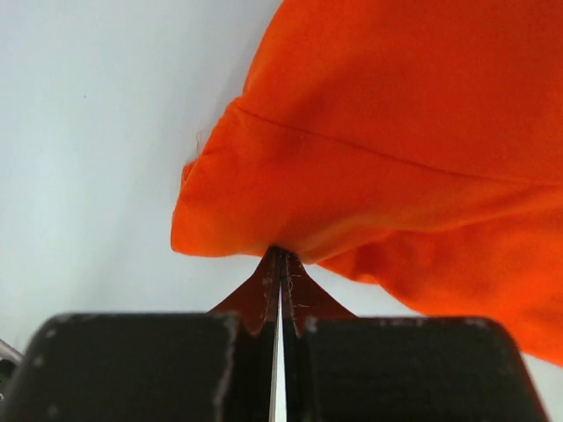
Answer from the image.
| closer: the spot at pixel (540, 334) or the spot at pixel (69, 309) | The spot at pixel (540, 334) |
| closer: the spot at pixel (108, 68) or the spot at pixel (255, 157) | The spot at pixel (255, 157) |
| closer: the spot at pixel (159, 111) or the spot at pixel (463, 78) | The spot at pixel (463, 78) |
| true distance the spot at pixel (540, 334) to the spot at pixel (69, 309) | 10.5 inches |
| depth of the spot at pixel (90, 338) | 1.3 inches |
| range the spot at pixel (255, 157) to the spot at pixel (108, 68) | 3.4 inches |
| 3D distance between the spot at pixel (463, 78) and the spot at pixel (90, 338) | 4.4 inches |
